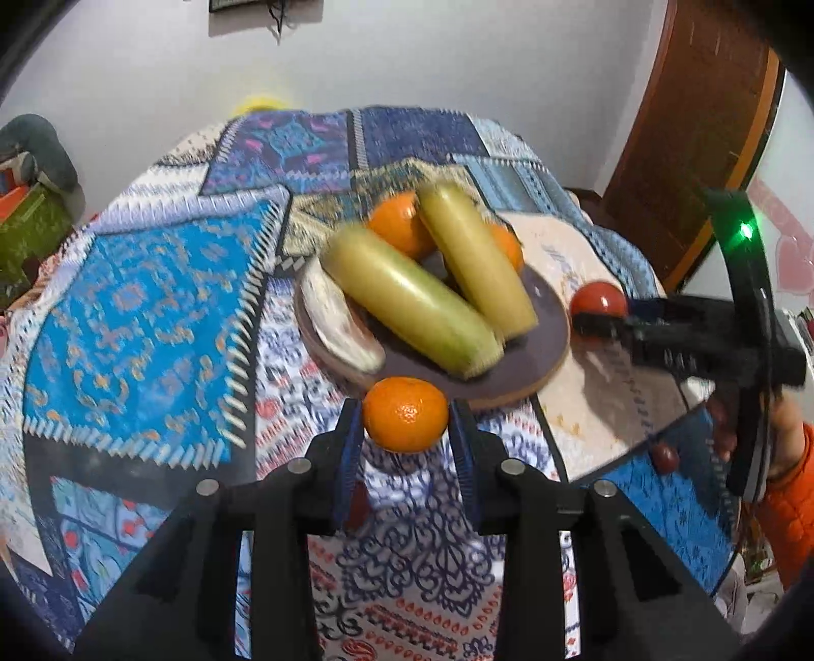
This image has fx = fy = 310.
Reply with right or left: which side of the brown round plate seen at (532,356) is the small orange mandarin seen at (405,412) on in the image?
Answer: Left
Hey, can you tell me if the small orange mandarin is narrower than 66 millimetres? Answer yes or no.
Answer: Yes
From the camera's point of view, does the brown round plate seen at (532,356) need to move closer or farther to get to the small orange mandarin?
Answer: Closer
